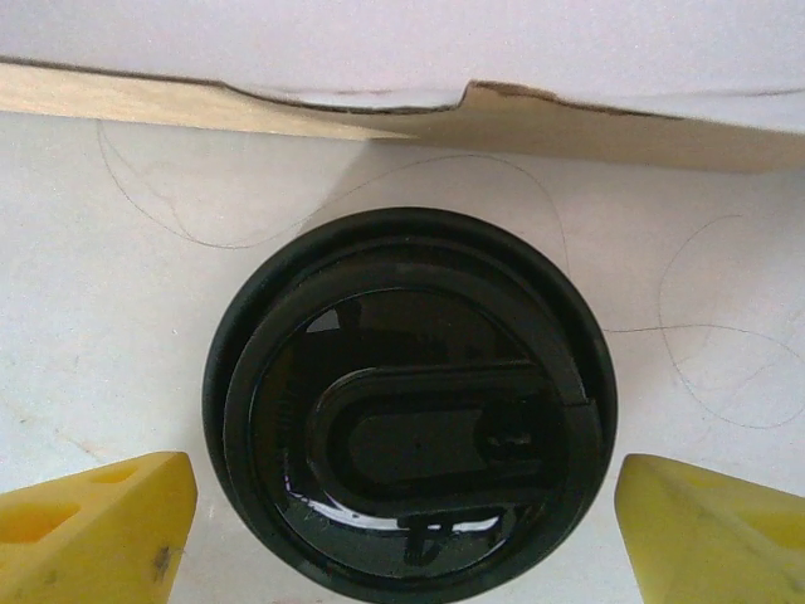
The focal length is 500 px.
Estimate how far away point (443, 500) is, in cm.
9.5
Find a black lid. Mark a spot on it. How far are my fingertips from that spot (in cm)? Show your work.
Where the fingertips would meet: pixel (407, 478), depth ≈ 9.4 cm
Black lid: pixel (409, 380), depth ≈ 9.3 cm
Ahead = object depth − fingertip depth = 9.3 − 9.4 = -0.1 cm
Right of the fingertips ≈ 0.0 cm
Down from the fingertips ≈ -1.9 cm
Distance = √(ahead² + right² + down²) = √((-0.1)² + 0.0² + (-1.9)²) = 1.9 cm
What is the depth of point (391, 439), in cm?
9.4
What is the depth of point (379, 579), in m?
0.101
